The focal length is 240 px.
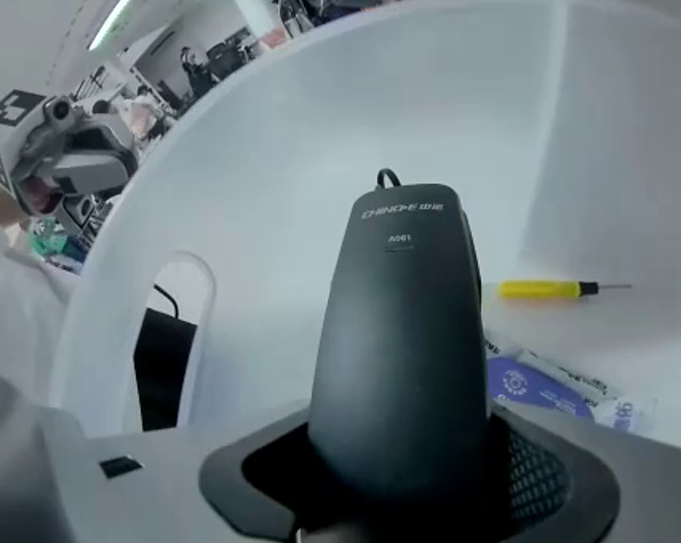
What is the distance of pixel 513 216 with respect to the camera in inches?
8.98

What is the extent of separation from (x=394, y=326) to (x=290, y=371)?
0.27 metres

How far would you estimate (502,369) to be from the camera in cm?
16.2

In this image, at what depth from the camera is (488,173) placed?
0.27 metres

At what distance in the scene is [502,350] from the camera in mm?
176

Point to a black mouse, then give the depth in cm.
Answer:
(400, 334), 8.1 cm

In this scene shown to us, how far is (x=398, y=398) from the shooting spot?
0.07 m

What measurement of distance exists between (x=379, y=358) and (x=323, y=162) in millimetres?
405

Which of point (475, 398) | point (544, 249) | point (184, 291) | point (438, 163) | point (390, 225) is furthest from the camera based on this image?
point (184, 291)

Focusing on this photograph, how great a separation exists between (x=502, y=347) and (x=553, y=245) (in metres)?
0.12

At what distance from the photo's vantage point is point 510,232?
0.22 metres

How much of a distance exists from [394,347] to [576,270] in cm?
22.6

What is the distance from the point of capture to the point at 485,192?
261 mm

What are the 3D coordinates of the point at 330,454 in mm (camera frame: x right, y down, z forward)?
(-6, 61, 71)

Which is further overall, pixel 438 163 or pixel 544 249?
pixel 438 163

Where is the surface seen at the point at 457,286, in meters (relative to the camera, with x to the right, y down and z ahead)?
(0.044, 0.006, 0.085)

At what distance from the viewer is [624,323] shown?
122 mm

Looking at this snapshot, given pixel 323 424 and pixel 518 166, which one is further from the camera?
pixel 518 166
